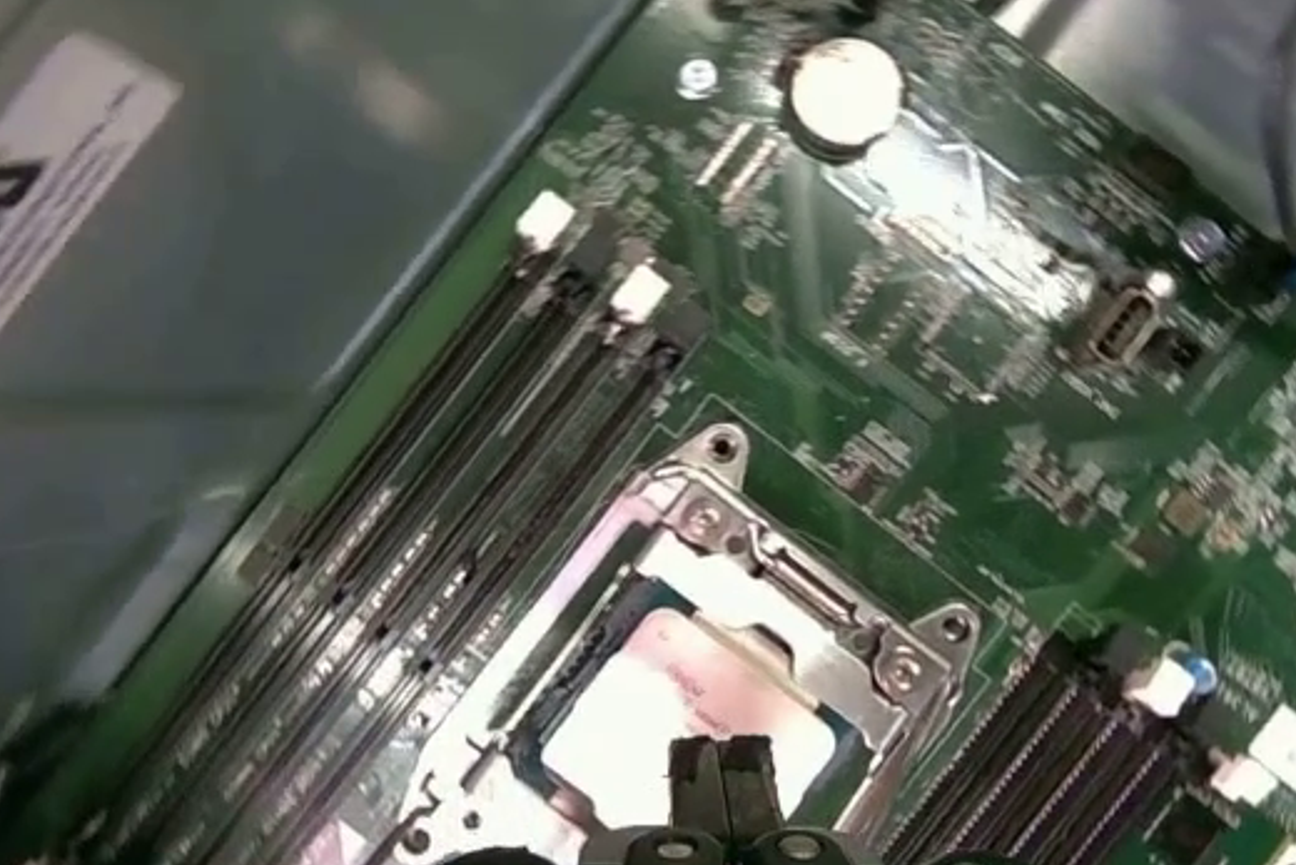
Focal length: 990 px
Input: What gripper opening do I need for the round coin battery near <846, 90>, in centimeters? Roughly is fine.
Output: About 2 centimeters across.
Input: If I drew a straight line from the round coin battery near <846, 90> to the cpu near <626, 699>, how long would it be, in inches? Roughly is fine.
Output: It comes to 5 inches.
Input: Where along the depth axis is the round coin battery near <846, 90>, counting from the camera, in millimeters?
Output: That's 183 millimeters.
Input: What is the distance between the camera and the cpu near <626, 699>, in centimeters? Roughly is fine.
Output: It's about 18 centimeters away.
